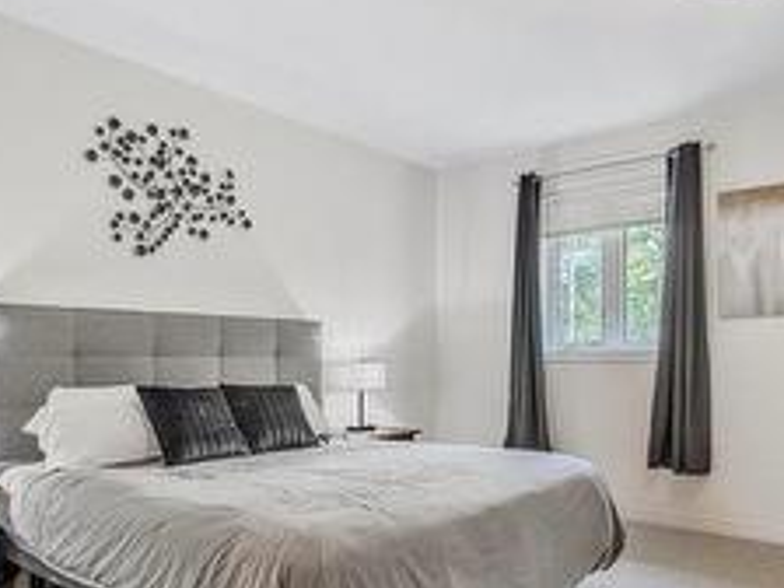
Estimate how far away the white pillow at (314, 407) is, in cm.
363.7
